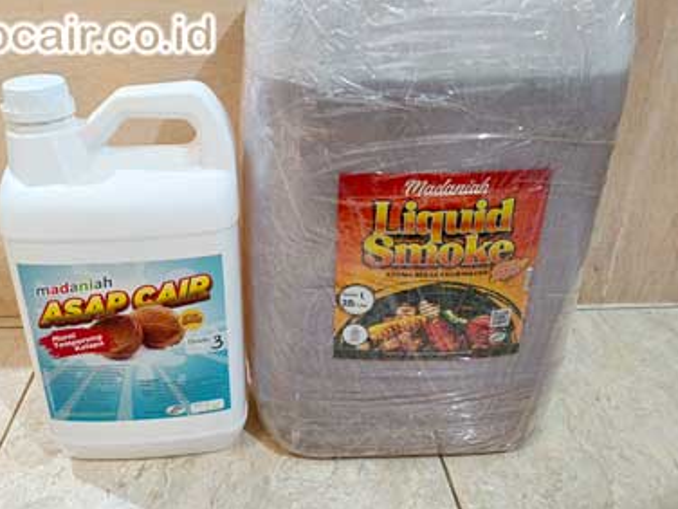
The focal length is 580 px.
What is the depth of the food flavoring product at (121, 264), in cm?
49.8
